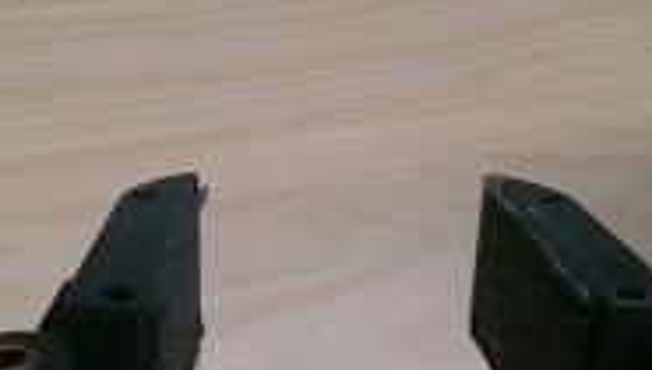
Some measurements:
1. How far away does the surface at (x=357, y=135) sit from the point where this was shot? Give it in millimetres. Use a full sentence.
The distance between the lens and the surface at (x=357, y=135) is 247 millimetres.
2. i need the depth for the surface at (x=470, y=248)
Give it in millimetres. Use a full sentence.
The surface at (x=470, y=248) lies at roughly 220 millimetres from the camera.
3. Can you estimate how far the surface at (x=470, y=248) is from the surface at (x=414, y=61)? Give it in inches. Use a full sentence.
Measured point to point, the surface at (x=414, y=61) and the surface at (x=470, y=248) are 3.4 inches apart.
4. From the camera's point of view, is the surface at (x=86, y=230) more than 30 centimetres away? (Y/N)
N
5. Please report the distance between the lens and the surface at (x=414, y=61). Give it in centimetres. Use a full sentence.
The surface at (x=414, y=61) sits 28.0 centimetres from the camera.
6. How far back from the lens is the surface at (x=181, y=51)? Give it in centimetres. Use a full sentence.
The distance between the lens and the surface at (x=181, y=51) is 26.4 centimetres.
